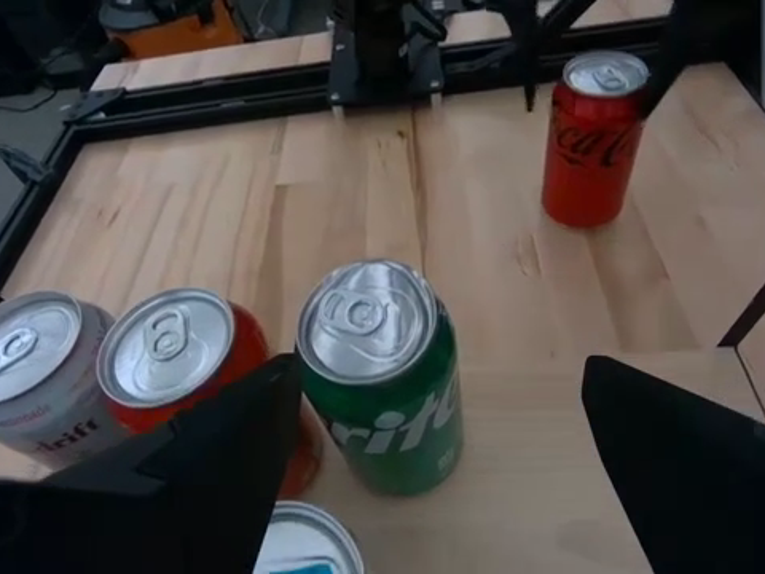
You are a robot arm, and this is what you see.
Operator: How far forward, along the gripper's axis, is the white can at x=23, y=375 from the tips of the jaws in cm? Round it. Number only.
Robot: 8
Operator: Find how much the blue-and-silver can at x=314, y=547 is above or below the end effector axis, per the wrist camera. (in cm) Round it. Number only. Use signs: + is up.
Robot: -5
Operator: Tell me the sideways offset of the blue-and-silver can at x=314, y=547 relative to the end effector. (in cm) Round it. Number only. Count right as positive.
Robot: -3
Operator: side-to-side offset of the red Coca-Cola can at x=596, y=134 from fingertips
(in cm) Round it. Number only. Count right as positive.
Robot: 12
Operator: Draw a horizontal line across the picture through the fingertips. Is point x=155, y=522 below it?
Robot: Yes.
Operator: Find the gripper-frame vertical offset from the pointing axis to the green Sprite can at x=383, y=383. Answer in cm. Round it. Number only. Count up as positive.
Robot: -4
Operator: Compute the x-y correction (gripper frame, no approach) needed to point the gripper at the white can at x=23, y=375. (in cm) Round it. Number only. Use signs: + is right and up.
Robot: [-16, -4]
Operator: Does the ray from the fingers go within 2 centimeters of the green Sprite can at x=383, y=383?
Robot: No.
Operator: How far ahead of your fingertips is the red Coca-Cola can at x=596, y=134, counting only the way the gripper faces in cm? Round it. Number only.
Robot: 27
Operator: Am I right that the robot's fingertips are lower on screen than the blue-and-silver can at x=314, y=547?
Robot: No.
